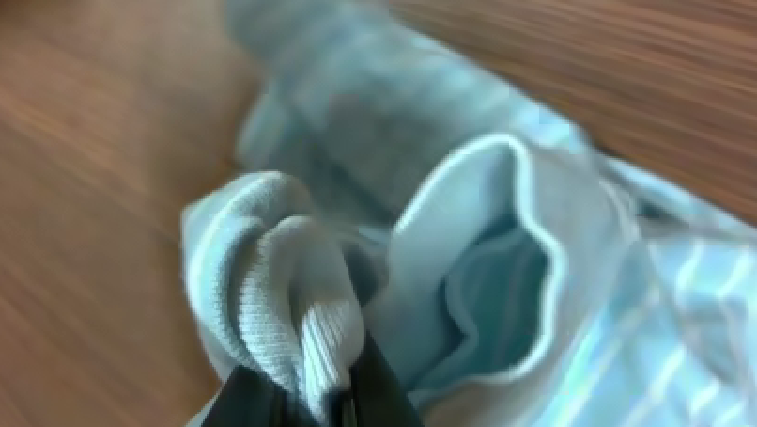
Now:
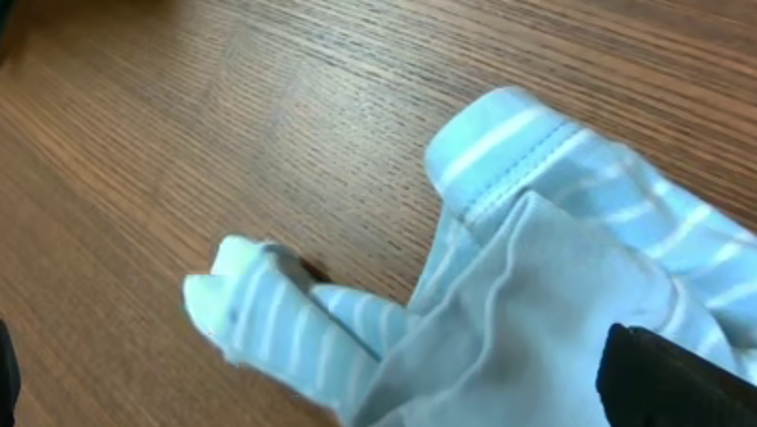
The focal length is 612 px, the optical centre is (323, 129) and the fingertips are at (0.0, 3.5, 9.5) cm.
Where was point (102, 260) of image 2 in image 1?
[42, 181]
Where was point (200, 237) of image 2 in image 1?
[107, 144]
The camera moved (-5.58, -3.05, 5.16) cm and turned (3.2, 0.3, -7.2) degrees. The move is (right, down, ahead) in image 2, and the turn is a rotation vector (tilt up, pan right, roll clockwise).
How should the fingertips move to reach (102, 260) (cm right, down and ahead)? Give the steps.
Same point in image 1: (42, 181)
Lens distortion: small
Corrected for the turn = (42, 181) rotated by (-3.2, -0.3, 7.2) degrees = (30, 179)
Parallax in y = 179 − 260 = -81 px
Pixels from centre = 179 − 129 = 50 px
Depth = (focal length × move down − pixels from centre × move ahead) / parallax = (612 × (-3.05) − 50 × 5.16) / (-81) = (-1866.6 − 258) / (-81) = -2124.6 / (-81) = 26.2 cm
Right of the camera = (x − centre x) × depth / focal length = (102 − 323) × 26.2 / 612 = -9.5 cm
Down from the camera = (y − centre y) × depth / focal length = (260 − 129) × 26.2 / 612 = 5.6 cm
From the fingertips = (right, down, depth) − fingertips = (-9.5, 5.6, 26.2) − (0.0, 3.5, 9.5) = (-9.5, 2.1, 16.7) cm
Between the fingers? no
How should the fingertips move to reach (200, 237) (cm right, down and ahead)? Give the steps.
Same point in image 1: (107, 144)
Lens distortion: small
Corrected for the turn = (107, 144) rotated by (-3.2, -0.3, 7.2) degrees = (101, 151)
Parallax in x = 101 − 200 = -99 px
Pixels from centre = 101 − 323 = -222 px
Depth = (focal length × move right − pixels from centre × move ahead) / parallax = (612 × (-5.58) − (-222) × 5.16) / (-99) = (-3414.96 − (-1145.52)) / (-99) = -2269.44 / (-99) = 22.9 cm
Right of the camera = (x − centre x) × depth / focal length = (200 − 323) × 22.9 / 612 = -4.6 cm
Down from the camera = (y − centre y) × depth / focal length = (237 − 129) × 22.9 / 612 = 4.0 cm
From the fingertips = (right, down, depth) − fingertips = (-4.6, 4.0, 22.9) − (0.0, 3.5, 9.5) = (-4.6, 0.5, 13.4) cm
Between the fingers? no
